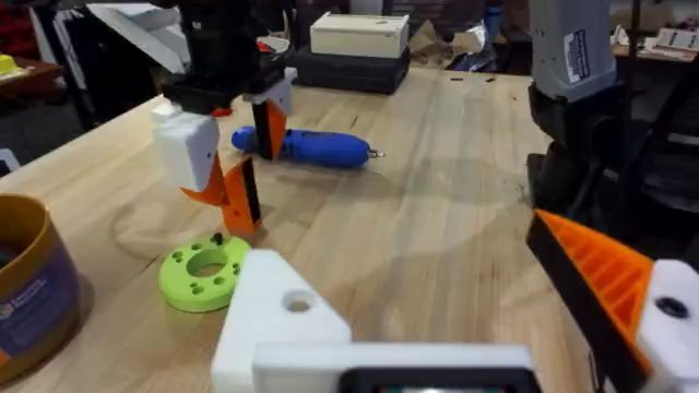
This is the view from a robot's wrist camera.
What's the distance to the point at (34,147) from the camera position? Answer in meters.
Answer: 2.669 meters
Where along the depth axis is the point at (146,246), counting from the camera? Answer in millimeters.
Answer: 428 millimeters
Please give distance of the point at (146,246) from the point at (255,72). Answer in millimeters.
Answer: 227 millimeters
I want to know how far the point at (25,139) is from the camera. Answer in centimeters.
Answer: 278.4 centimeters
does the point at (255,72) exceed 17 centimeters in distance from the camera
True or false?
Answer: true
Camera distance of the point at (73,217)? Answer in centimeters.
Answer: 47.3 centimeters
